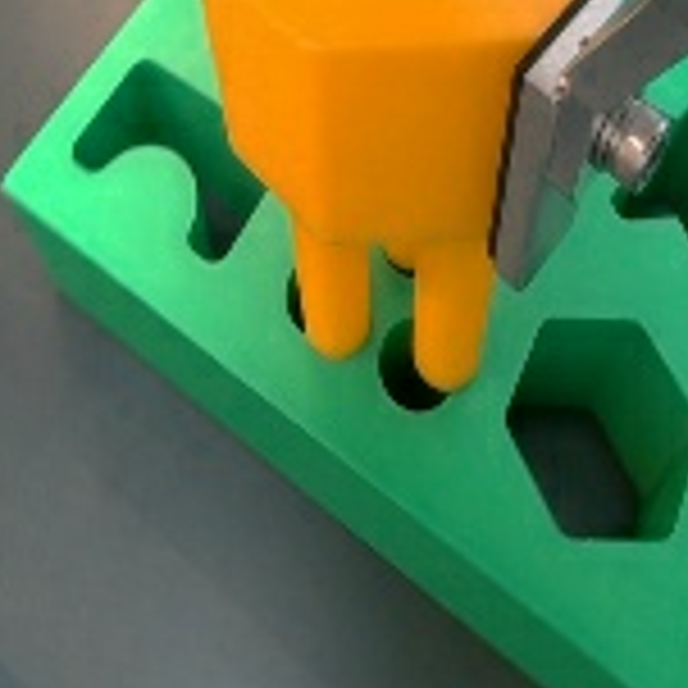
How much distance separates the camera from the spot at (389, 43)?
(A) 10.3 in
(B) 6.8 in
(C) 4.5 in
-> (C) 4.5 in
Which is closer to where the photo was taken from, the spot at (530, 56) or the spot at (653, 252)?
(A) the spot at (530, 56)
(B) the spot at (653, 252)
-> (A) the spot at (530, 56)
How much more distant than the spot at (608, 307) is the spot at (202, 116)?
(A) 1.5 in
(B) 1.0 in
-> (A) 1.5 in
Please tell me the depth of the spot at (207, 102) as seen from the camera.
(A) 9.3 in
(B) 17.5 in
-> (A) 9.3 in
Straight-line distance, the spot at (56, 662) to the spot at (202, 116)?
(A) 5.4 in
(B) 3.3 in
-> (A) 5.4 in
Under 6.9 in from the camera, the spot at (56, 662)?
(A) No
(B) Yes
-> (A) No
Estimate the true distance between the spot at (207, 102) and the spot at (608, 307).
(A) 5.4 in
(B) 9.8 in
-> (A) 5.4 in
